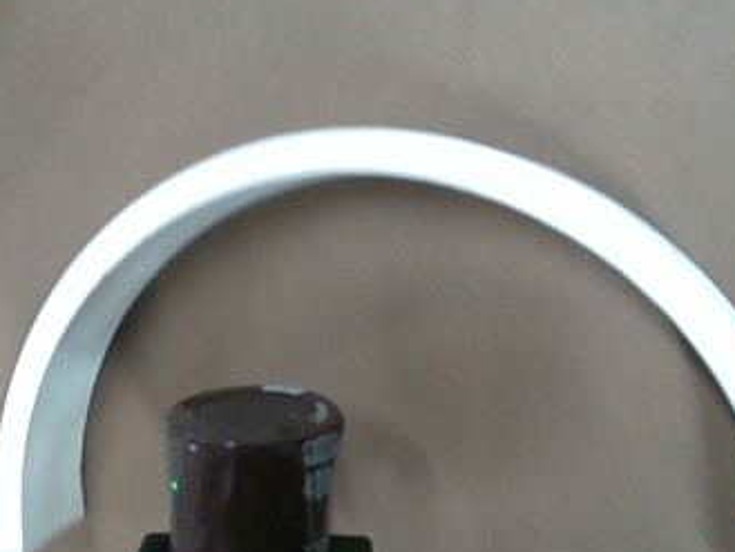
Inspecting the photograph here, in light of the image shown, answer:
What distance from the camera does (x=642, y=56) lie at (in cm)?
15.7

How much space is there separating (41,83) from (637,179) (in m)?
0.130

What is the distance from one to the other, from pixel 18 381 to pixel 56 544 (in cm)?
5.6

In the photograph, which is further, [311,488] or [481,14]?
[481,14]

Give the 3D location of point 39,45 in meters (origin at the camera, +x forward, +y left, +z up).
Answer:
(0.192, 0.075, 0.052)

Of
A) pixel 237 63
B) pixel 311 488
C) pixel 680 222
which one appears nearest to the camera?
pixel 311 488

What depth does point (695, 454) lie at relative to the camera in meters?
0.163

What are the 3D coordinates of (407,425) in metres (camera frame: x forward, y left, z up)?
(0.178, -0.008, -0.031)

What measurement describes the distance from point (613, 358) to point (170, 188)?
0.089 meters

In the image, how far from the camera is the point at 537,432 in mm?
170

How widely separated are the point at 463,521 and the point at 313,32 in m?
0.103

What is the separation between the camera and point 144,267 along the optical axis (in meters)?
0.180

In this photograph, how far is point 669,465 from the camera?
0.164m

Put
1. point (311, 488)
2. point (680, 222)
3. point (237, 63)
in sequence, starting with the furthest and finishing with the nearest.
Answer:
1. point (237, 63)
2. point (680, 222)
3. point (311, 488)

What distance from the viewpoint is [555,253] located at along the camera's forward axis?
16.6cm

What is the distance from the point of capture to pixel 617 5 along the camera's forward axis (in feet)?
0.515

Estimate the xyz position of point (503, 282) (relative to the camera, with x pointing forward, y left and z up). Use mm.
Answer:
(169, -26, -1)

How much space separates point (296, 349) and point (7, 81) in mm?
92

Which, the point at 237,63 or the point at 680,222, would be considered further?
the point at 237,63

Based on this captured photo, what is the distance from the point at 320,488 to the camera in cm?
13.7

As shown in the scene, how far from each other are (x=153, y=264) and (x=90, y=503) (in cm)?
6.4

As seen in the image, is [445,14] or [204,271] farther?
[204,271]

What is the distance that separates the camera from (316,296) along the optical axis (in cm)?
18.0
